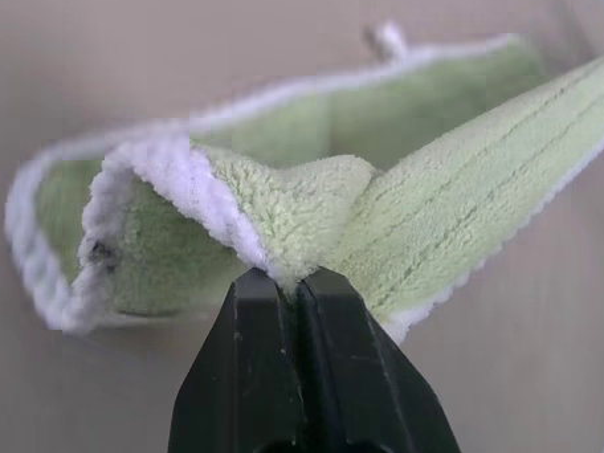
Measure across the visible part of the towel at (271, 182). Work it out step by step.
Physical size ~ 15.5 cm
Opposite edges: (16, 176), (559, 190)
Apparent size = sqrt((559 - 16)**2 + (190 - 176)**2) = 543 px
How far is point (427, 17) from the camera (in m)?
0.296
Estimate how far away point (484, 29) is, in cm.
33.4
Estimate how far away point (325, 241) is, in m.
0.092
